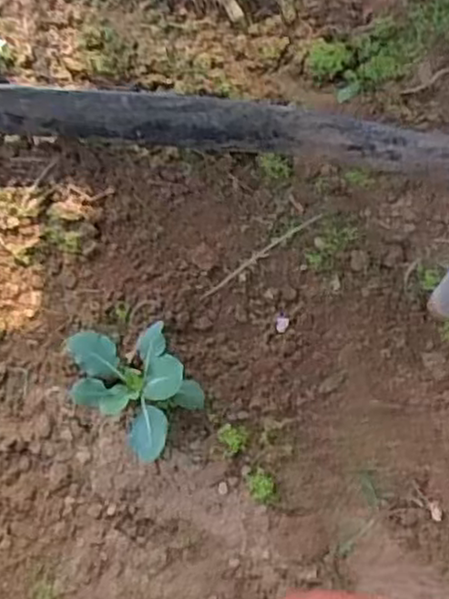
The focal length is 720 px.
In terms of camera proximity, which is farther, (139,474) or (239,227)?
(239,227)

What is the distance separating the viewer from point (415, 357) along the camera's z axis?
116.3cm

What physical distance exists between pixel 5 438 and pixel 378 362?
23.57 inches

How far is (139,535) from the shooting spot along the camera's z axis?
108.7cm

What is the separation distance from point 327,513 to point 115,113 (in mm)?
730

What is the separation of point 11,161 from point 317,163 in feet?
1.753

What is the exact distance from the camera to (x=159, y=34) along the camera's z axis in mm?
1373

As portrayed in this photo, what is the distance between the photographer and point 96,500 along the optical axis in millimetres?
1095

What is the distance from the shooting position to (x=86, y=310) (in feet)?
3.960

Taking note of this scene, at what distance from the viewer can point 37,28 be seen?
1.414 metres

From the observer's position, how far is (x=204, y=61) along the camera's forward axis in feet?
4.457

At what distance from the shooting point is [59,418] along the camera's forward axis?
44.33 inches

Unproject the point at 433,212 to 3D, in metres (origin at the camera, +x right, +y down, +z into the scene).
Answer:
(0.362, -0.149, 1.233)

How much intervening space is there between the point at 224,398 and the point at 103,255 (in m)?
0.327

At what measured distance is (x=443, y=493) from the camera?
42.36 inches

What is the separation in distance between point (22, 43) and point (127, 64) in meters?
0.210

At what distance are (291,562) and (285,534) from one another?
0.133 feet

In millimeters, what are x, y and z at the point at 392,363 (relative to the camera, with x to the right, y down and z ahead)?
(273, 104, 1161)

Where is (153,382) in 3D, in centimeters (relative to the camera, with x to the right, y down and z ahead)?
(-10.6, 12.5, 109.6)

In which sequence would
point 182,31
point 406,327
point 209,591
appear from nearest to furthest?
point 209,591 → point 406,327 → point 182,31

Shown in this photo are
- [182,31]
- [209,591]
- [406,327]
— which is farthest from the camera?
[182,31]
